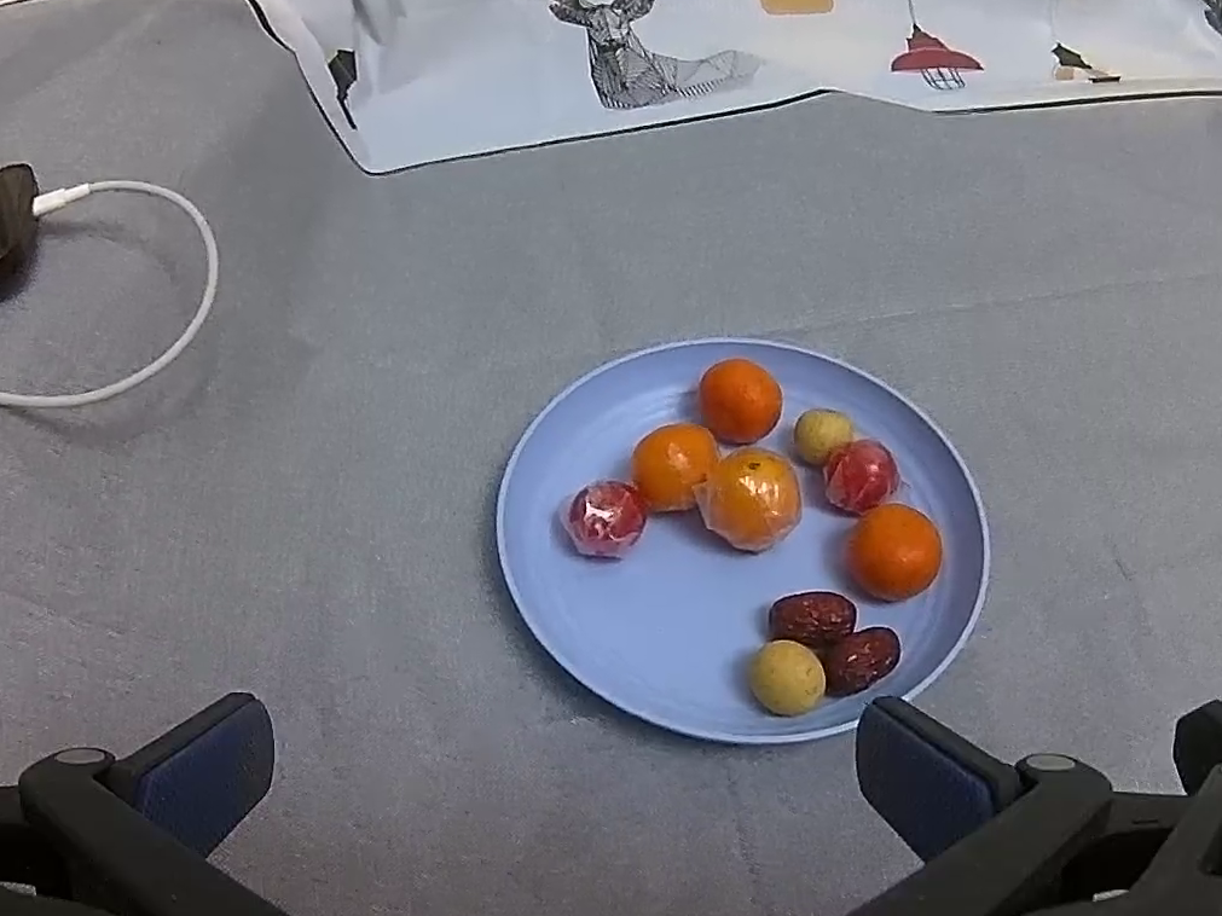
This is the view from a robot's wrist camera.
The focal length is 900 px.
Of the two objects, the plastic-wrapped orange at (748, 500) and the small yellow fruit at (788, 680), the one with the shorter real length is the small yellow fruit.
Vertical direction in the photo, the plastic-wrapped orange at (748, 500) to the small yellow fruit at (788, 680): down.
